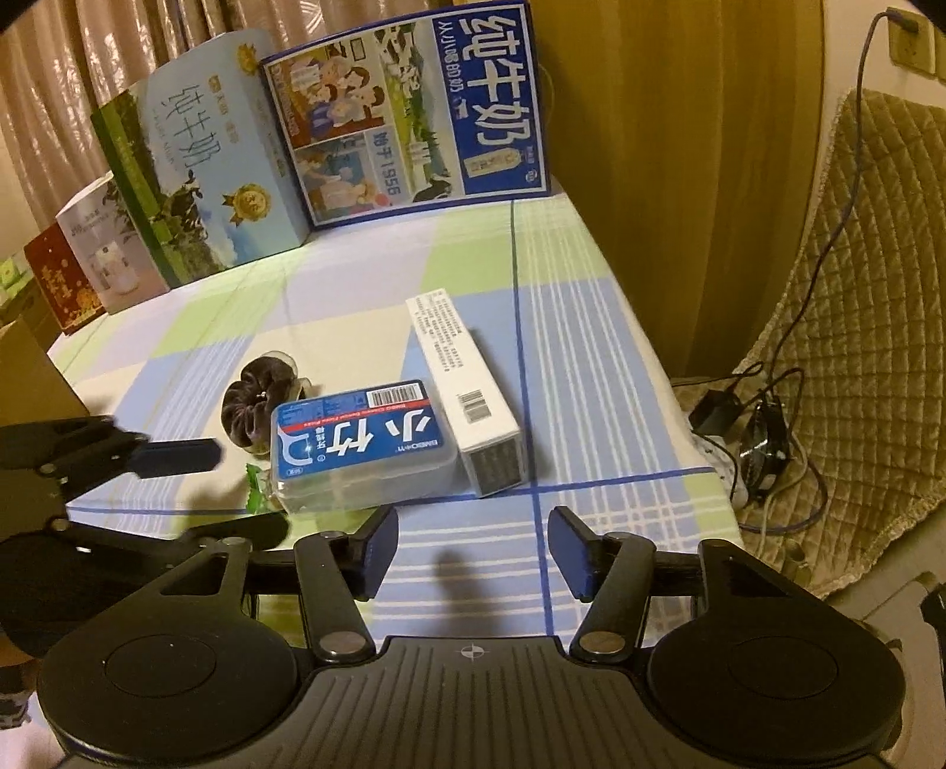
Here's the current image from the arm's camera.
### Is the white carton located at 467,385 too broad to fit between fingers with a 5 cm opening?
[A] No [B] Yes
[A]

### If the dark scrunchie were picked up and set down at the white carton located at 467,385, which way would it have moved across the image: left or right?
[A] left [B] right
[B]

